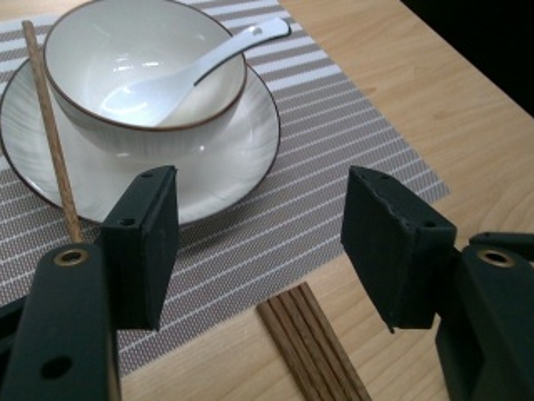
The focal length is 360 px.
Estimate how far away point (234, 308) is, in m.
0.216
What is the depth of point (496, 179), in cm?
31.9
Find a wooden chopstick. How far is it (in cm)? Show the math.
Location: (316, 356)
Edges: (289, 365), (336, 339)
Size in pixels = √((336 - 289)² + (365 - 339)²) = 54 px
Real size ≈ 3.2 cm
Distance from the camera = focal length × real size / size in pixels = 360 × 3.2 / 54 = 21.3 cm
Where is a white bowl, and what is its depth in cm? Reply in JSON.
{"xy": [119, 42], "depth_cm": 24.2}
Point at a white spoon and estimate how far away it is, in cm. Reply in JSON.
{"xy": [141, 104], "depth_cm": 23.8}
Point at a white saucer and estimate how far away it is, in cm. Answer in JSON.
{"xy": [222, 171], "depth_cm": 25.5}
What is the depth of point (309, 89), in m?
0.331
